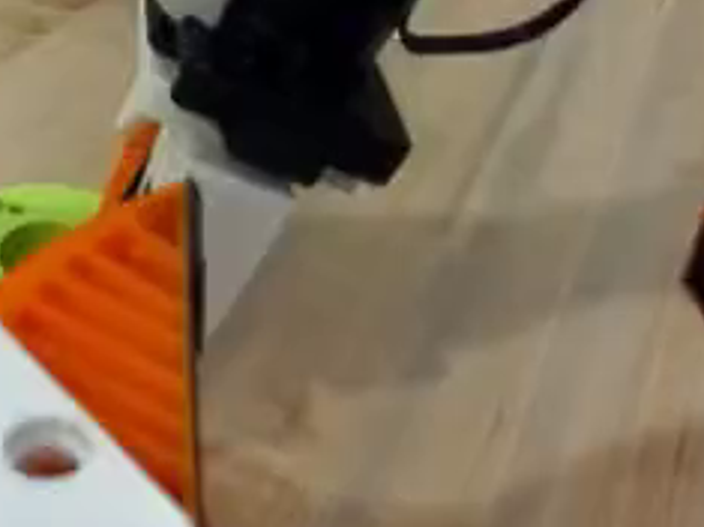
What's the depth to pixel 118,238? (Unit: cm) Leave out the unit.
15.0
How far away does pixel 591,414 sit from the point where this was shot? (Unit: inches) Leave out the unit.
16.4
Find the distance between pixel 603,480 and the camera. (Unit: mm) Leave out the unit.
393
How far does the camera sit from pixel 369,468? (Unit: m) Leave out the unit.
0.370
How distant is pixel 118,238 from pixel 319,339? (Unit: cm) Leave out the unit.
26.4
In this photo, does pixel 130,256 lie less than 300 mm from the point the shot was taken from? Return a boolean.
True
